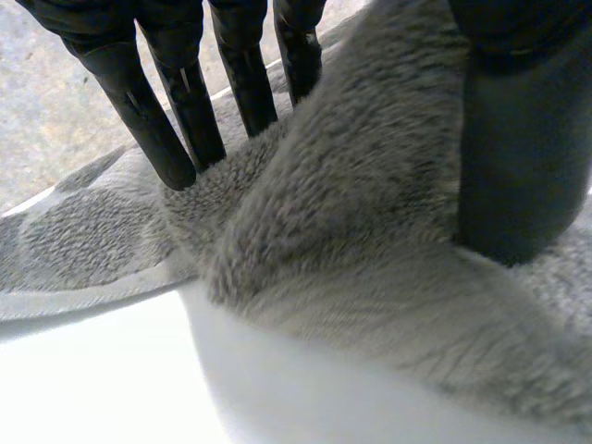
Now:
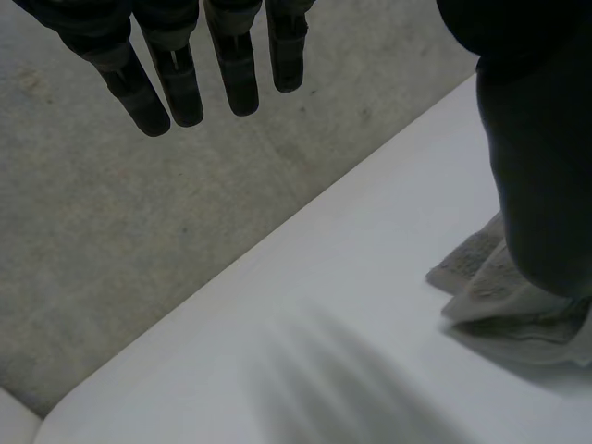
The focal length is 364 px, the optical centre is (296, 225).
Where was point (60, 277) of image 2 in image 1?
out of view
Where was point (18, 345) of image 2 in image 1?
out of view
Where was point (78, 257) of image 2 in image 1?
out of view
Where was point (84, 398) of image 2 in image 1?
out of view
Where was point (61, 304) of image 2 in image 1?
out of view
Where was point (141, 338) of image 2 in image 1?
[24, 203]
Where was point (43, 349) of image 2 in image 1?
out of view
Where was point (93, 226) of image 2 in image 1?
out of view
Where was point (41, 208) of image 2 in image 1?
out of view
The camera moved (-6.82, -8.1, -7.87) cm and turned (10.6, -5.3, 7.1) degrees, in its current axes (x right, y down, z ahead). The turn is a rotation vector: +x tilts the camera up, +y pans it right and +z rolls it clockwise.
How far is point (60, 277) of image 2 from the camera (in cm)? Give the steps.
In image 1: out of view, so can't triangulate
Depth ≈ 57.1 cm
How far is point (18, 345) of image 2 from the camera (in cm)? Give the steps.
In image 1: out of view, so can't triangulate
Depth ≈ 56.2 cm
